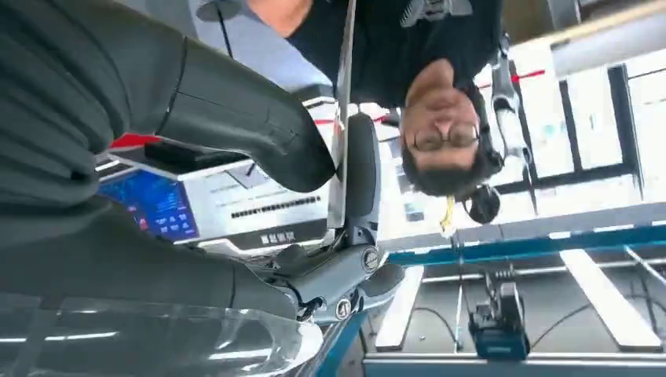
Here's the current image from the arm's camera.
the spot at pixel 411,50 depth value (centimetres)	78.0
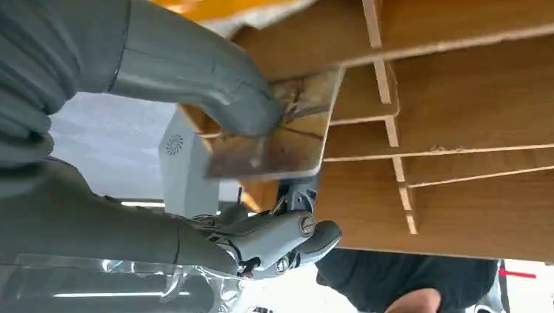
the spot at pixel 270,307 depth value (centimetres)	527.6
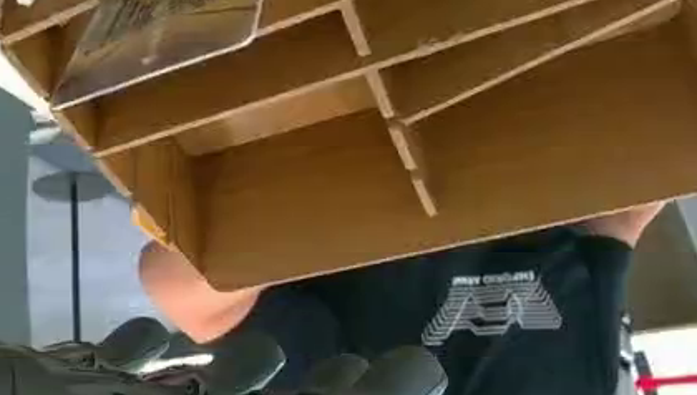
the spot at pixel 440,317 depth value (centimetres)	84.4
